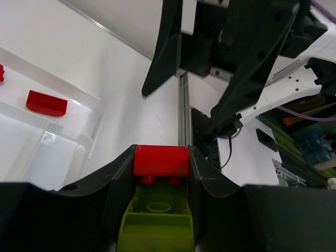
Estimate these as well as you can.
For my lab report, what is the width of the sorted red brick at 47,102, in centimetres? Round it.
roughly 4cm
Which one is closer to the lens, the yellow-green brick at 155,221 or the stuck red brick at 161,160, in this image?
the yellow-green brick
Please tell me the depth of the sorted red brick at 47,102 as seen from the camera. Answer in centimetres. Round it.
roughly 37cm
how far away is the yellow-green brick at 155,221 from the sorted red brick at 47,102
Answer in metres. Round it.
roughly 0.37m
